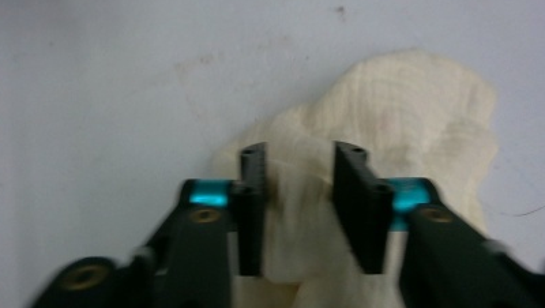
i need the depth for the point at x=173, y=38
Roughly 0.180 metres
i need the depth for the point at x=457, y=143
Roughly 0.143 metres
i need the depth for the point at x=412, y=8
Roughly 0.214 metres
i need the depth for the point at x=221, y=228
Roughly 0.062 metres
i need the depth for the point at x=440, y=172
Roughly 0.132 metres
